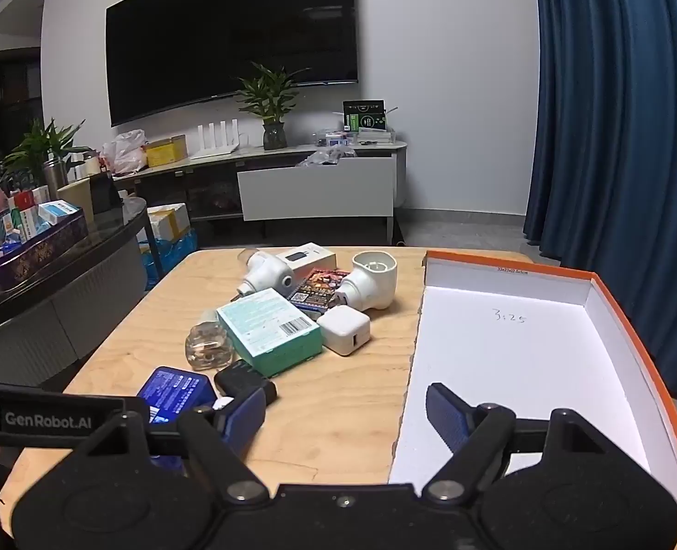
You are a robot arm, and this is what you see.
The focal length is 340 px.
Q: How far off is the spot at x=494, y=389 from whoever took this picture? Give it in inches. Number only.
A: 10.3
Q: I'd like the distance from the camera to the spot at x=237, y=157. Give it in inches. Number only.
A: 53.4
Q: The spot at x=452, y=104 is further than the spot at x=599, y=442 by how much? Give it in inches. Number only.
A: 54.9
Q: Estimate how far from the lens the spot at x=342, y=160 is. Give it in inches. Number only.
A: 48.0
